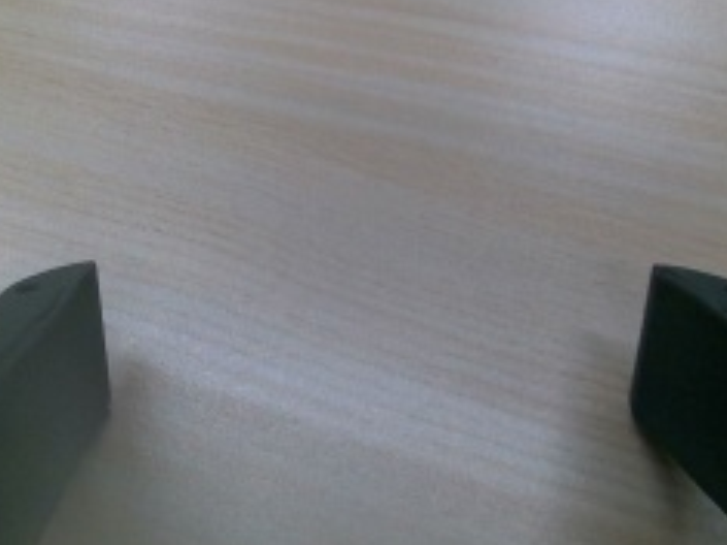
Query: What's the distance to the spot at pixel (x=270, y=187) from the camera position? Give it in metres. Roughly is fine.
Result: 0.12 metres
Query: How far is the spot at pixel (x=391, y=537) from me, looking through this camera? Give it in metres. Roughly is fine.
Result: 0.09 metres
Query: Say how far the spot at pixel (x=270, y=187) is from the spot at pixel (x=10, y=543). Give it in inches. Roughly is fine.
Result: 3 inches
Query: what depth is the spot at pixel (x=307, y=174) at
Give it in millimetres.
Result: 121 millimetres
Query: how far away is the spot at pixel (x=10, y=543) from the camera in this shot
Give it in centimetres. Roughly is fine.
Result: 6 centimetres
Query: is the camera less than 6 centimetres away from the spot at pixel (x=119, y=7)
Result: no
